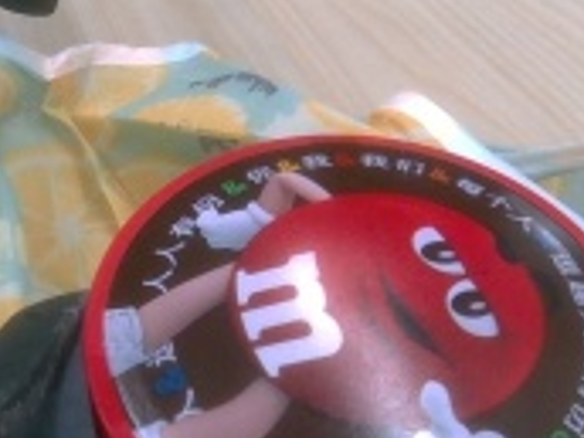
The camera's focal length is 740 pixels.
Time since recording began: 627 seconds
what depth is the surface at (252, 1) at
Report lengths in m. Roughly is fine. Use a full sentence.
The distance between the lens and the surface at (252, 1) is 0.34 m.

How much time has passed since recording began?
627 seconds have passed since recording began.

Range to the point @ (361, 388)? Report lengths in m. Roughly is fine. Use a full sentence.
The z-distance from the camera to the point @ (361, 388) is 0.07 m.

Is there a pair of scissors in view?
No, there are no scissors in view.

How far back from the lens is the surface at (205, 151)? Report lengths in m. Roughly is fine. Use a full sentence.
The surface at (205, 151) sits 0.18 m from the camera.

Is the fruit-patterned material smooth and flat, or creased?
It is creased.

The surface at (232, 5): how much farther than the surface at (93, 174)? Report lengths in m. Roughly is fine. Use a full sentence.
From the camera, the surface at (232, 5) is more distant than the surface at (93, 174) by 0.13 m.

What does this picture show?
A round, red-rimmed item printed with a red M&M's character sits in front of a crumpled fruit-patterned material on a light wood-grain surface.

